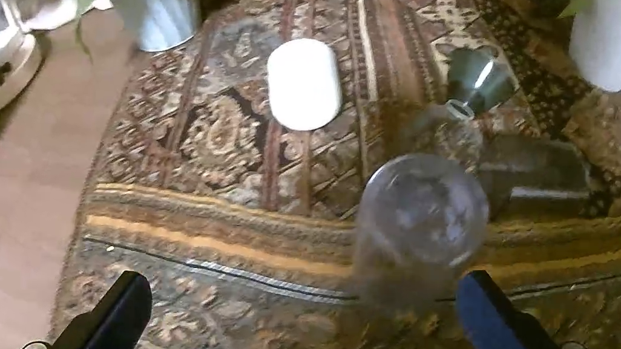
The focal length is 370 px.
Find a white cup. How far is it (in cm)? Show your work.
Location: (304, 84)
Endpoints: (297, 38), (310, 131)
Size in pixels = √((310 - 297)² + (131 - 38)²) = 94 px
Real size ≈ 8.9 cm
Depth = focal length · real size / size in pixels = 370 · 8.9 / 94 = 35.0 cm
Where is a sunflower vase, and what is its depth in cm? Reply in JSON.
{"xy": [157, 6], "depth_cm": 39.1}
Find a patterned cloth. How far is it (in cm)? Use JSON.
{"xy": [248, 242], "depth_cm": 29.7}
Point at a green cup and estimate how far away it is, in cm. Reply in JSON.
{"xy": [481, 81], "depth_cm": 32.8}
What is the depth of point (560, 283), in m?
0.254
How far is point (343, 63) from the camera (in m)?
0.418
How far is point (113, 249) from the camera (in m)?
0.295
